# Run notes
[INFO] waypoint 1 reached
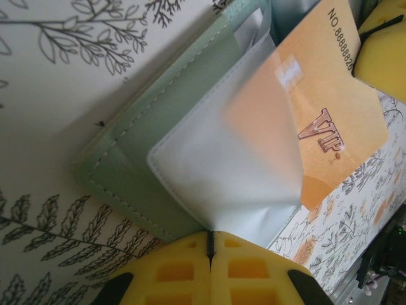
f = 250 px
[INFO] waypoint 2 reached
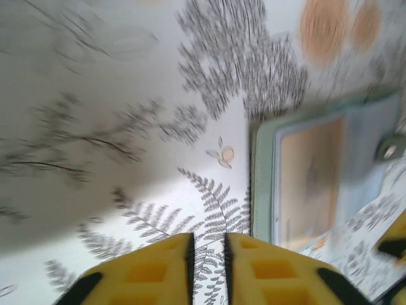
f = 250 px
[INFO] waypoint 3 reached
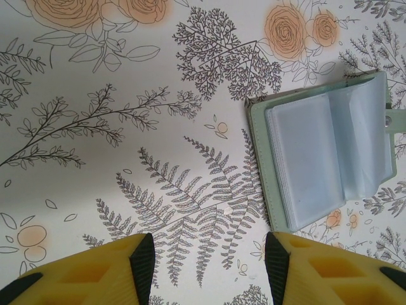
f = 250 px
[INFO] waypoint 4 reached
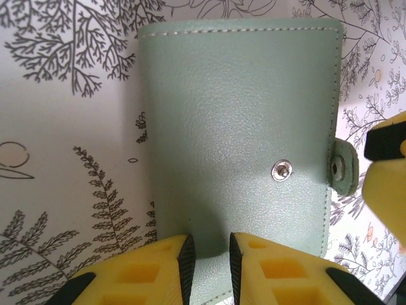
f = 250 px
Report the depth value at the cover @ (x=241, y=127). Approx. 3.3 inches
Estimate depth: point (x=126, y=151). Approx. 3.3 inches
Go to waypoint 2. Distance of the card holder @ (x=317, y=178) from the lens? Approx. 6.2 inches
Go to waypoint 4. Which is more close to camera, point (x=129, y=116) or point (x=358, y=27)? Point (x=129, y=116)
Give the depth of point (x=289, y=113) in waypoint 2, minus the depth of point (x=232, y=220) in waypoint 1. 1.8 inches
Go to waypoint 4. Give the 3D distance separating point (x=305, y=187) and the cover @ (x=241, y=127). Approx. 1.6 inches
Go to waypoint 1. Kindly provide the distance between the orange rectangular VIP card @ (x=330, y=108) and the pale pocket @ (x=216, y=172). Approx. 2.1 inches
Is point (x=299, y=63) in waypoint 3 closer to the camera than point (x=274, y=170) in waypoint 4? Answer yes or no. No
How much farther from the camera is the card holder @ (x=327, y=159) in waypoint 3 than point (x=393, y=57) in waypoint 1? 4.4 inches
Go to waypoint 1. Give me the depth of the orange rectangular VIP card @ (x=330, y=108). Approx. 3.8 inches
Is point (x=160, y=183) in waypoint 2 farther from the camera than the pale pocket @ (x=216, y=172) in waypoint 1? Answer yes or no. Yes
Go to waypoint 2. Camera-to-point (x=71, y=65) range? Approx. 3.2 inches
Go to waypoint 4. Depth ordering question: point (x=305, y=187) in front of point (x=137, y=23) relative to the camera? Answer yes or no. No
